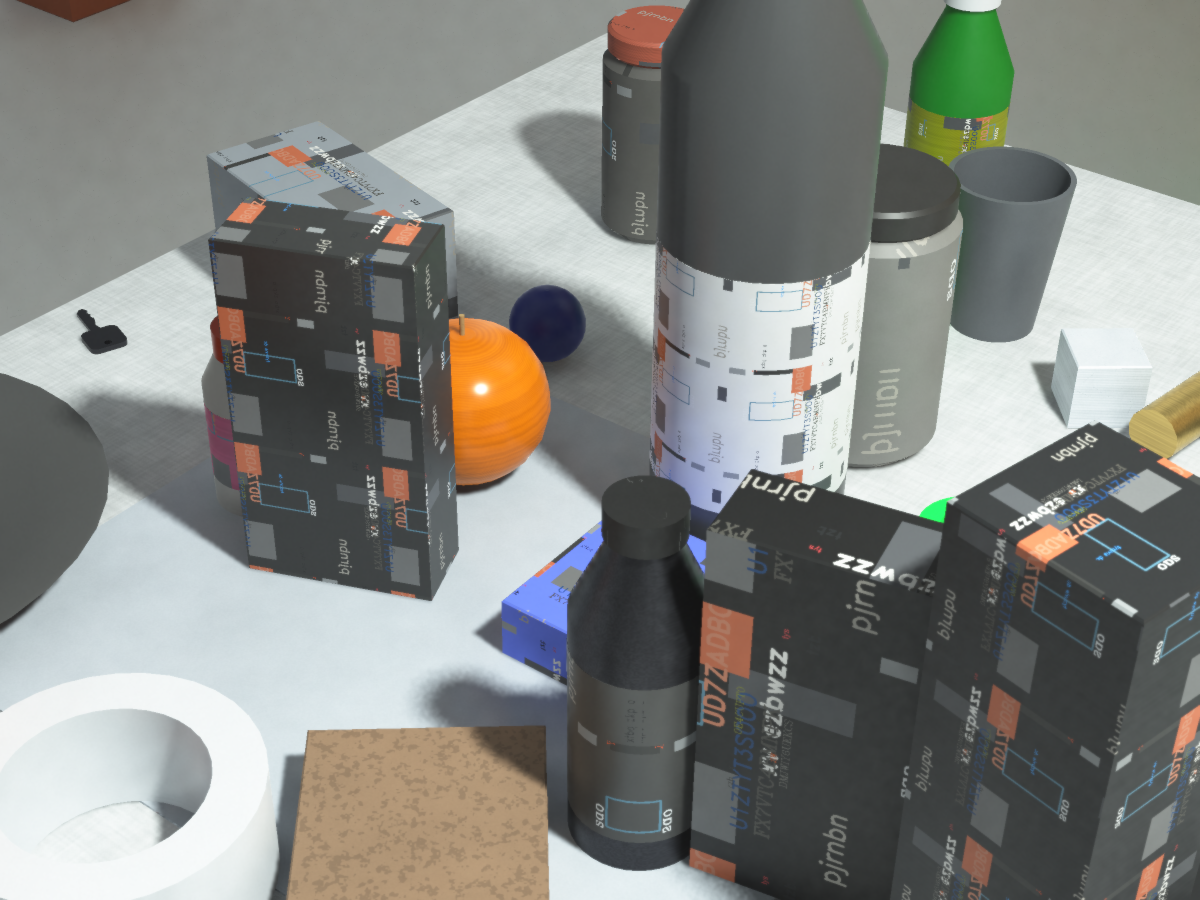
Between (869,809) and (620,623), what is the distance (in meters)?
0.106

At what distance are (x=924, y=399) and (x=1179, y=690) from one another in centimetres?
37.7

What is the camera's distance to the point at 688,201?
74.2cm

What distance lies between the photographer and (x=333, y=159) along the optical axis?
99.9 centimetres

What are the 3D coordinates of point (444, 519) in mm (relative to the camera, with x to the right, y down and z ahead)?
(-68, 30, 825)

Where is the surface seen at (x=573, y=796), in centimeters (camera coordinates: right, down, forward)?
(-1.0, 12.8, 70.1)

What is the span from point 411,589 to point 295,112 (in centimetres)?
206.3

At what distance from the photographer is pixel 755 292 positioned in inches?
29.48

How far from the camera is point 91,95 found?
9.253 ft

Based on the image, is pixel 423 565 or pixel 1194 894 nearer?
pixel 1194 894

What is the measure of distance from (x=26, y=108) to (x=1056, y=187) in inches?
83.54

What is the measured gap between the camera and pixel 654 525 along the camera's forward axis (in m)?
0.626

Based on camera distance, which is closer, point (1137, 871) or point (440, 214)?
point (1137, 871)

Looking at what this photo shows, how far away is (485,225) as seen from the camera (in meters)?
1.109

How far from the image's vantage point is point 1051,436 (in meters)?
0.937

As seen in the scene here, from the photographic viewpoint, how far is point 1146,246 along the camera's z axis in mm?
1095
